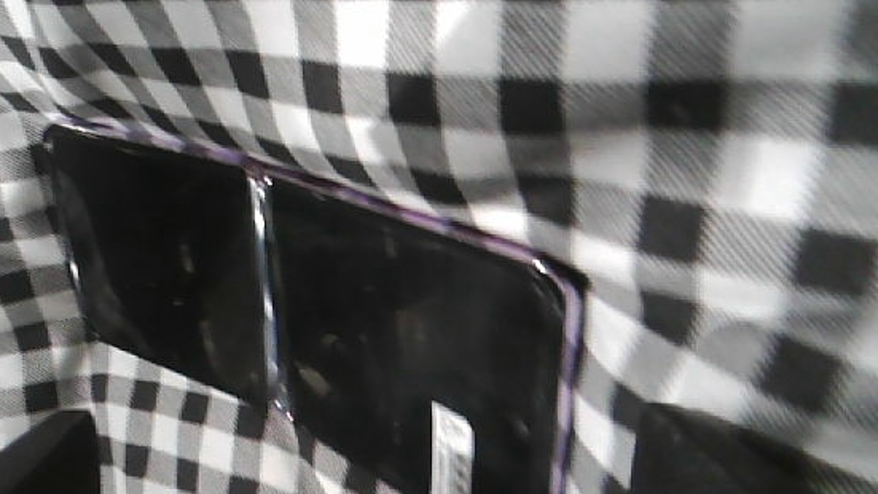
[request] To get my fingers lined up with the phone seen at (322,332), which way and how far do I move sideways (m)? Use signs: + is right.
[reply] -0.011
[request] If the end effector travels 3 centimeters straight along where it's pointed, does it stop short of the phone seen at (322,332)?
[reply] Yes.
